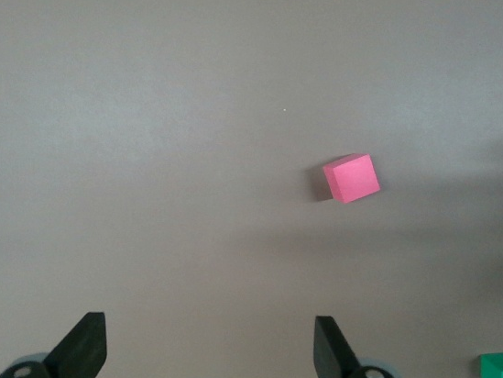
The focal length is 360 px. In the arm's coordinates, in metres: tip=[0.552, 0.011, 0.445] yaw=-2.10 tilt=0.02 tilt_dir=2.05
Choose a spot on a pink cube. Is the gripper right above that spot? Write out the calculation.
Pink cube: pixel (351, 178)
Where the gripper would land: (230, 209)
Offset right in the image ~ 0.189 m
Offset up in the image ~ 0.054 m
Image right, in the arm's axes = (cos(yaw), sin(yaw)) = (cos(-2.10), sin(-2.10)) = (-0.505, -0.863)
Image up, in the arm's axes = (-sin(yaw), cos(yaw)) = (0.863, -0.505)
Move = offset right * image right + offset up * image up = 0.189 * (-0.505, -0.863) + 0.054 * (0.863, -0.505) = (-0.049, -0.190) m
Target = tip + move = (0.552, 0.011) + (-0.049, -0.190) = (0.503, -0.179) m
Length of the move = sqrt((-0.049)**2 + (-0.190)**2) = 0.196 m
Lined up (within 0.02 m)? 0.196 >= 0.02, so no
